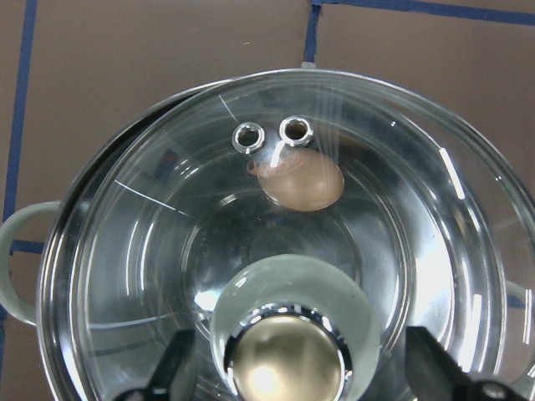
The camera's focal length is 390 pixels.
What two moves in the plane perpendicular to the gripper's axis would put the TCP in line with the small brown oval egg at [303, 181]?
Right: 0.010 metres, then up: 0.062 metres.
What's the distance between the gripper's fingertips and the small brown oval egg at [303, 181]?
0.117 metres.
